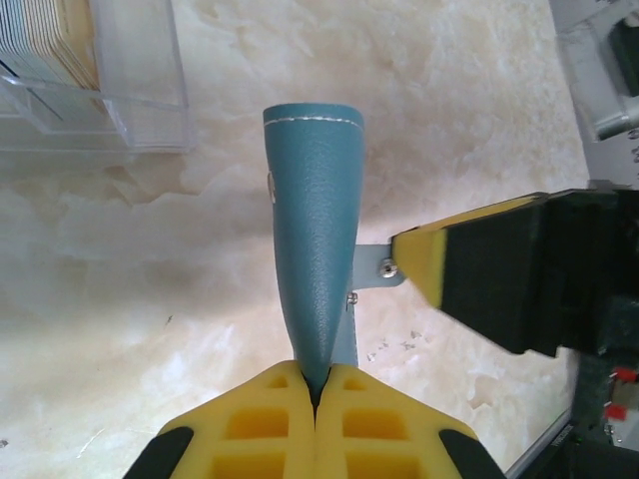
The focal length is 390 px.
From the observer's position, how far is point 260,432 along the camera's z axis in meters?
0.072

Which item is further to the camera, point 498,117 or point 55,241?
point 498,117

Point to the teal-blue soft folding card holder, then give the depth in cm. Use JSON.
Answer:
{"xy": [315, 220], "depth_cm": 7.5}

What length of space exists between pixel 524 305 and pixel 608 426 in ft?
1.417

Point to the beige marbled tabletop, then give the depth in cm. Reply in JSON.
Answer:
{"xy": [131, 289], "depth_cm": 18.5}

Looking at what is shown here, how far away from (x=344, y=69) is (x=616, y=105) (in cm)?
20.1

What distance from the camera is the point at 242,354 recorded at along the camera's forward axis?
212mm

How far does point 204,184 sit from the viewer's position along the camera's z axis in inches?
8.40

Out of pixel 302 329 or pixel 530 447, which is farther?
pixel 530 447

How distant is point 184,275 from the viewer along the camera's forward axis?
20.0 cm

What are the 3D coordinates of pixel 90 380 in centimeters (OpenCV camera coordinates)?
(-9.7, 6.0, 17.0)

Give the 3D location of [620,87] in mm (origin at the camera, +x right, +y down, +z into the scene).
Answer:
(96, -48, 121)

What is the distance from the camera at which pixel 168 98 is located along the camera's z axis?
208 mm

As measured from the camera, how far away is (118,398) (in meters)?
0.175

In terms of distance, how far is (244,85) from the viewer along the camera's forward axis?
0.237 meters

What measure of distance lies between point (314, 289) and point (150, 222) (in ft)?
0.472

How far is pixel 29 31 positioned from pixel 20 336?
11.5 centimetres

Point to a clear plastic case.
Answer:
(139, 90)

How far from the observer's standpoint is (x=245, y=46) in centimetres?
24.1

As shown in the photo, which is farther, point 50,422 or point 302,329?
point 50,422
